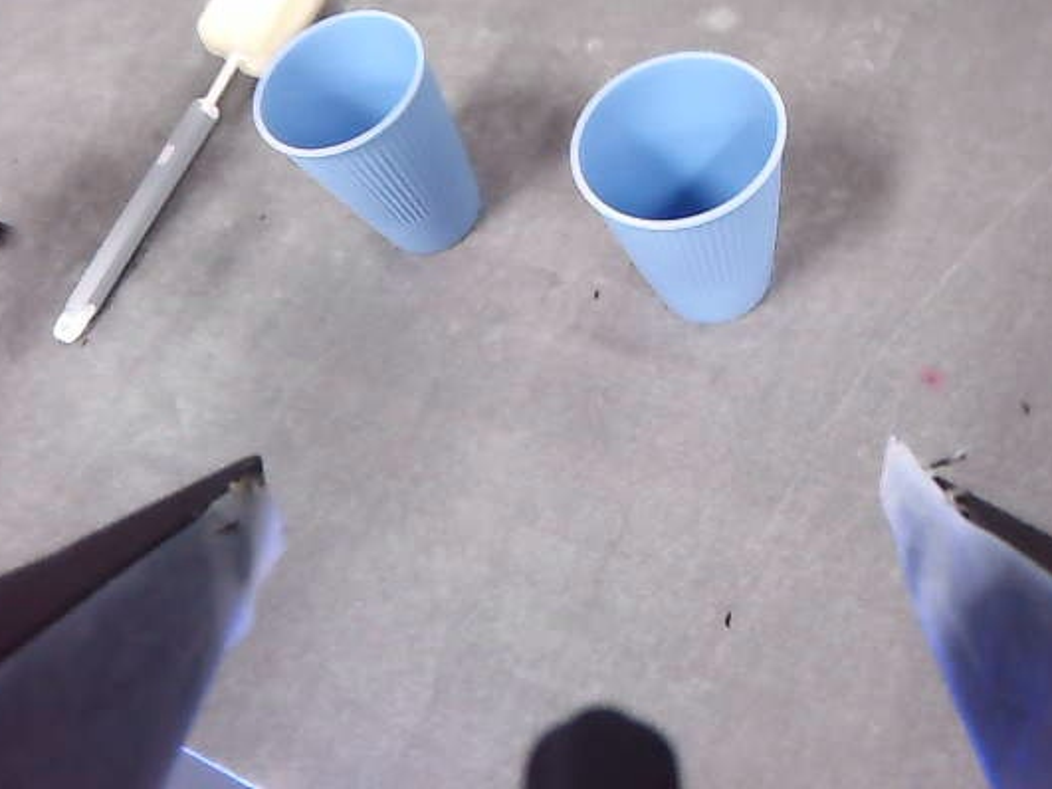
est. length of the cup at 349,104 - 0.12 m.
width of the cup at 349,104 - 0.07 m.
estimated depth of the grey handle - 0.52 m.
